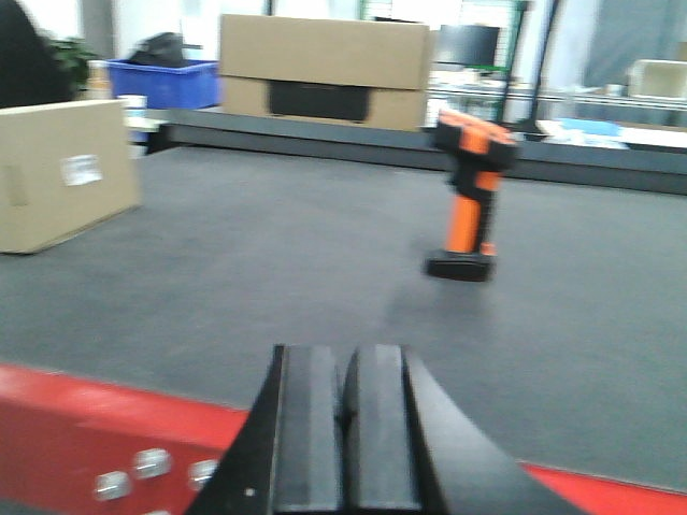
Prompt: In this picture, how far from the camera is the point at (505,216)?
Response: 33.2 in

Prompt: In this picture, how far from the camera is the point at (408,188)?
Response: 38.6 in

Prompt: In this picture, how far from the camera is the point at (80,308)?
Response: 19.2 in

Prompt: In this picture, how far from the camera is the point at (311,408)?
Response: 3.6 in

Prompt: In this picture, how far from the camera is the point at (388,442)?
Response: 3.3 in

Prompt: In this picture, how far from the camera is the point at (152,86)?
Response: 78.2 in

